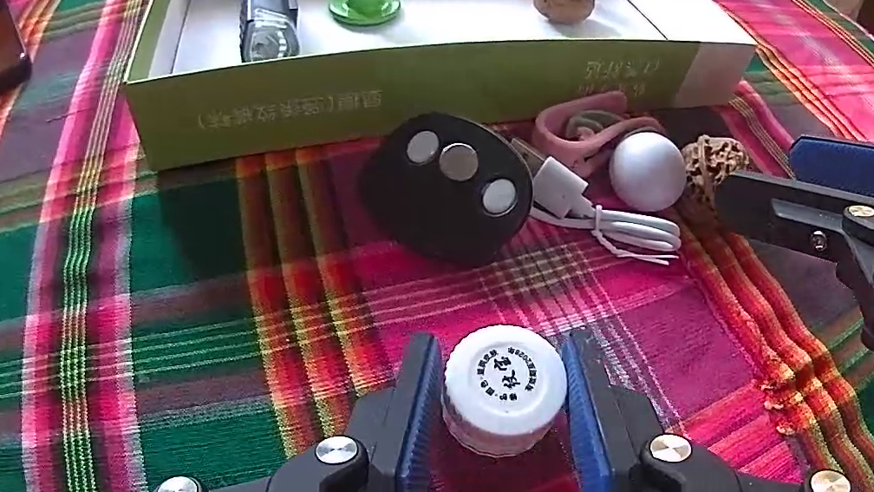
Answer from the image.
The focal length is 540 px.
Input: The spot occupied by the white ball near column 646, row 164 is where the pink clip near column 588, row 152 needs to end up; what move in the camera's left/right, up/down and forward/back directions gets it there?
Output: 1.8 centimeters to the right, then 0.4 centimeters down, then 0.5 centimeters back.
Input: Based on the image, is the white ball less than 1 centimeter across?
(A) No (B) Yes
Output: (A) No
